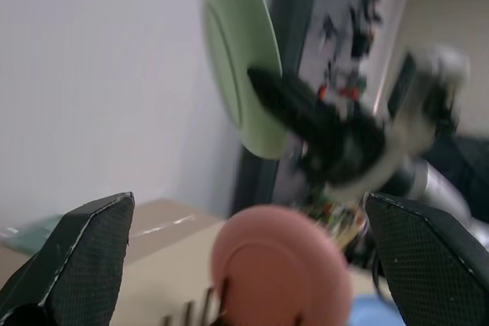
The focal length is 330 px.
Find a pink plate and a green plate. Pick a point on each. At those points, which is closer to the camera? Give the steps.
Pink plate: at (281, 262), depth: about 38.3 cm
Green plate: at (240, 35), depth: about 28.7 cm
Compare the depths: 28.7 < 38.3
Answer: green plate
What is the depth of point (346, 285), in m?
0.363
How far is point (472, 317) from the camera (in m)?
0.062
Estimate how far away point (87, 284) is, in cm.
6.9
